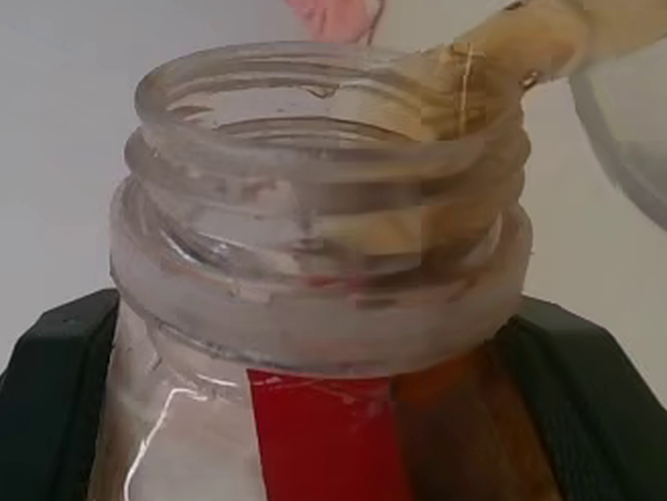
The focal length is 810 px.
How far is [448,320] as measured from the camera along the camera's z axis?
70mm

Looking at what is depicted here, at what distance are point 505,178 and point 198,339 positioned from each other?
0.097 ft

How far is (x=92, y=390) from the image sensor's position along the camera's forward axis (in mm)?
71

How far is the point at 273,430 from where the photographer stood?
0.067 meters

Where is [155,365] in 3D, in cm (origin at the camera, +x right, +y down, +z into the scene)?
(-1.6, 1.0, 7.1)

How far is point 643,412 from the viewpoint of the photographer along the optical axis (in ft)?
0.237

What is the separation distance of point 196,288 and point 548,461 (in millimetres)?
33

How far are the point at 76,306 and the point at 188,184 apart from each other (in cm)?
2.4

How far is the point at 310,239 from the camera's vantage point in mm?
65

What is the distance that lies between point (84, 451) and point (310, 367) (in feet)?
0.069

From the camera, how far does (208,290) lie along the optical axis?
0.219 feet

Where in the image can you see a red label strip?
(332,463)

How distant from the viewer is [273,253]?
65 mm

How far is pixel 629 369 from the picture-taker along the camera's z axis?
3.01 inches

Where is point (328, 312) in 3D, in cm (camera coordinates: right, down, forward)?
(-0.1, 0.5, 6.6)
